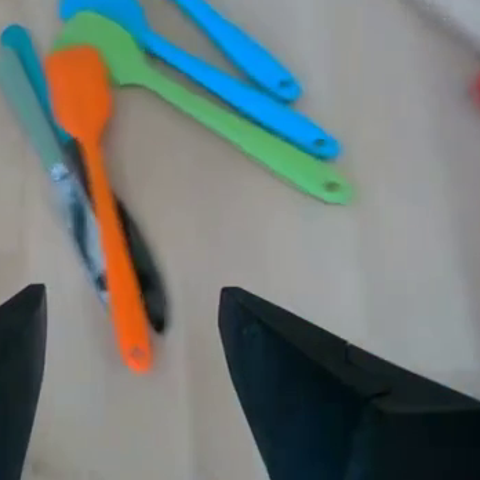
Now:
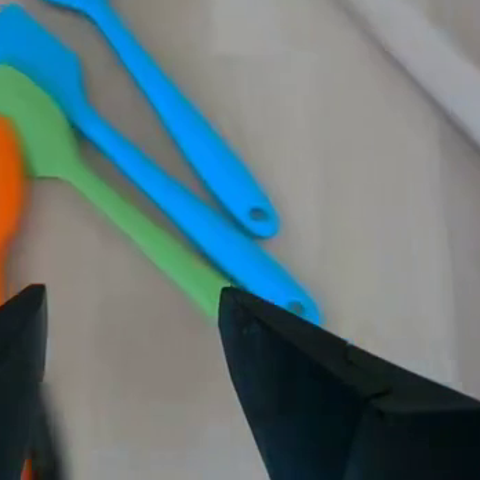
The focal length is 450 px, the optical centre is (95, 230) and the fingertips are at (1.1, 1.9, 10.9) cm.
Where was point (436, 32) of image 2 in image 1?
out of view
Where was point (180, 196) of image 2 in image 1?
[228, 82]
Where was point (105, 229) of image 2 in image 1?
[175, 115]
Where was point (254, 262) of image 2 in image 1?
[289, 119]
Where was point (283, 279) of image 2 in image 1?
[310, 127]
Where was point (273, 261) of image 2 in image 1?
[302, 116]
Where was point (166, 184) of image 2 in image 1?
[215, 74]
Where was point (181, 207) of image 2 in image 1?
[229, 89]
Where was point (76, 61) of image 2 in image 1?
[137, 1]
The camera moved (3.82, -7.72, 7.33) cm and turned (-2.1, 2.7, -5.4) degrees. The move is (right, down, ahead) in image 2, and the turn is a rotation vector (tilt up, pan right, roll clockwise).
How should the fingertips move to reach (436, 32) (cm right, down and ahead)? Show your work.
In image 1: out of view, so can't triangulate
Depth by eye ≈ 19.3 cm
Right of the camera ≈ 14.9 cm
Down from the camera ≈ -8.6 cm
Offset = (right, down, depth) − fingertips = (14.9, -8.6, 19.3) − (1.1, 1.9, 10.9) = (13.8, -10.5, 8.4) cm
If I closed now, would that point be between the fingertips? no
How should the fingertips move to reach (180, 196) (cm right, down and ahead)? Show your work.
In image 1: (228, 82)
Lens distortion: small
Corrected for the turn = (228, 82) rotated by (2.1, -2.7, 5.4) degrees = (221, 78)
Disparity in y = 78 − 196 = -118 px
Pixels from centre = 78 − 230 = -152 px
Depth = (focal length × move down − pixels from centre × move ahead) ÷ disparity = (450 × (-7.72) − (-152) × 7.33) ÷ (-118) = (-3474 − (-1114.16)) ÷ (-118) = -2359.84 ÷ (-118) = 20.0 cm
Right of the camera = (x − centre x) × depth ÷ focal length = (180 − 95) × 20.0 ÷ 450 = 3.8 cm
Down from the camera = (y − centre y) × depth ÷ focal length = (196 − 230) × 20.0 ÷ 450 = -1.5 cm
Offset = (right, down, depth) − fingertips = (3.8, -1.5, 20.0) − (1.1, 1.9, 10.9) = (2.7, -3.4, 9.1) cm
If I closed now, would that point be between the fingertips? no
